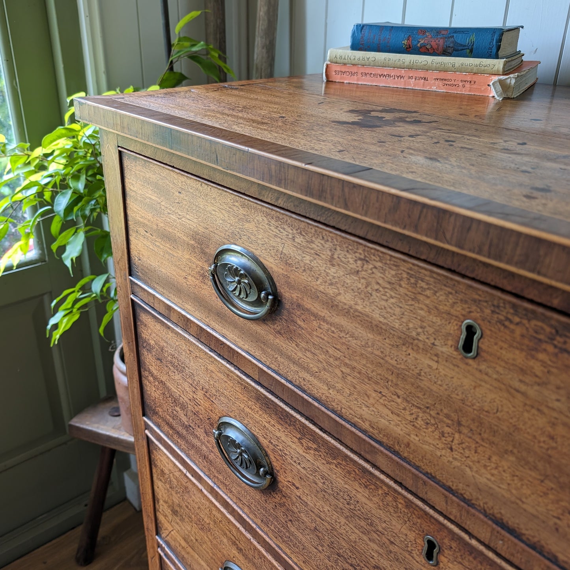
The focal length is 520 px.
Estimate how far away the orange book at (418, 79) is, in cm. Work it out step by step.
Endpoints: (324, 79), (537, 78)
Actual size ≈ 29.1 cm
Size in the image = √((537 - 324)² + (79 - 78)²) = 213 px
Depth = focal length × actual size / size in the image = 520 × 29.1 / 213 = 71.0 cm
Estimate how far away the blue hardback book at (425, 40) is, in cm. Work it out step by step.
Endpoints: (351, 39), (517, 42)
Actual size ≈ 21.9 cm
Size in the image = √((517 - 351)² + (42 - 39)²) = 166 px
Depth = focal length × actual size / size in the image = 520 × 21.9 / 166 = 68.6 cm
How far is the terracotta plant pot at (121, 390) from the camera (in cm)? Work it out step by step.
Endpoints: (118, 346), (129, 434)
Actual size ≈ 19.3 cm
Size in the image = √((129 - 118)² + (434 - 346)²) = 89 px
Depth = focal length × actual size / size in the image = 520 × 19.3 / 89 = 112.8 cm
